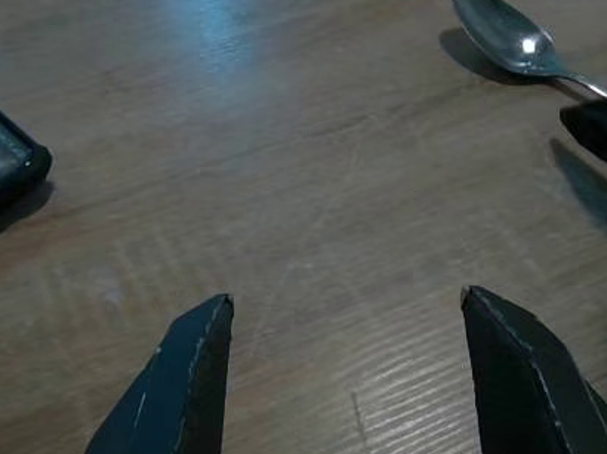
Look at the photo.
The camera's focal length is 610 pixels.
line length pixel (11, 358) to pixel (230, 215) (centimetres): 9
lens-to-pixel (412, 355) distance (centimetres): 21
depth at pixel (11, 358) (centimetres): 21
closest to lens, pixel (391, 74) or pixel (230, 215): pixel (230, 215)
pixel (73, 76) distance from lens (centimetres): 30
pixel (261, 413) range from camera (centimetres): 20
measured distance pixel (73, 76) to pixel (261, 413) (centimetres): 20
distance camera to pixel (487, 391) (centimetres): 10
